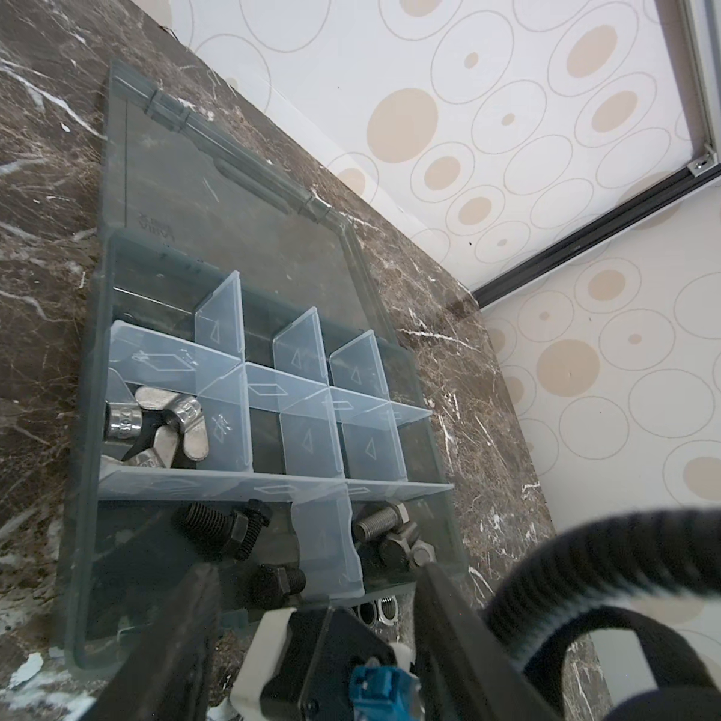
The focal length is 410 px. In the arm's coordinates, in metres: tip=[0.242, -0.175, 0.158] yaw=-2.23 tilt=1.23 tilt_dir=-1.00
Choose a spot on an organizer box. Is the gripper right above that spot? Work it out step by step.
Organizer box: at (88, 437)
Spot straight below the gripper: (311, 594)
Offset right in the picture ≈ -0.032 m
Offset up in the picture ≈ 0.064 m
Picture right, in the arm's axes = (cos(yaw), sin(yaw)) = (cos(-2.23), sin(-2.23)) = (-0.612, -0.790)
Picture up, in the arm's axes = (-sin(yaw), cos(yaw)) = (0.790, -0.612)
Move = offset right × picture right + offset up × picture up = -0.032 × (-0.612, -0.790) + 0.064 × (0.790, -0.612) = (0.070, -0.014) m
Target = tip + move = (0.242, -0.175) + (0.070, -0.014) = (0.312, -0.189) m
Distance to move = √(0.070² + (-0.014)²) = 0.071 m
Lined up (within 0.02 m)? 0.071 ≥ 0.02, so no
